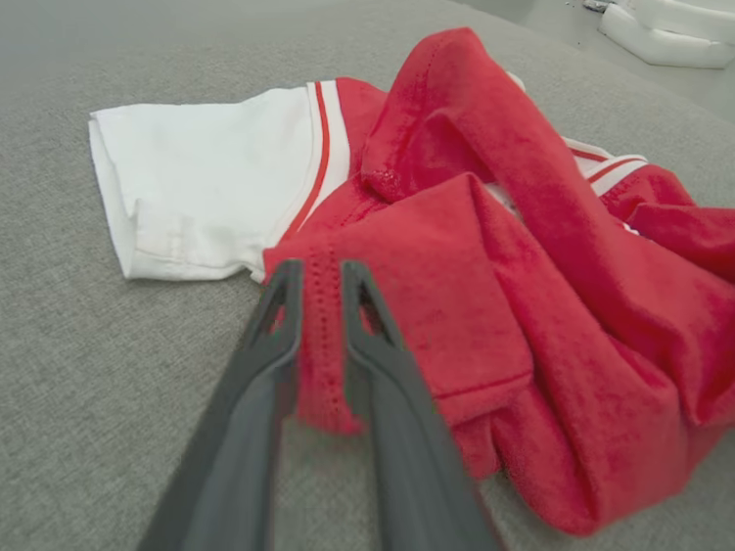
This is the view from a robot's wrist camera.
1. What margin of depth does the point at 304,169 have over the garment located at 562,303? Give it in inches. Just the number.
2.8
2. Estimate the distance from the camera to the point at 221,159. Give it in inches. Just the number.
8.2
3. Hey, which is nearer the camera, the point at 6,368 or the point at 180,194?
point at 6,368
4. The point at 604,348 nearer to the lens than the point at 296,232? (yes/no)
Yes
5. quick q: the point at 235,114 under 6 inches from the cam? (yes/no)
No
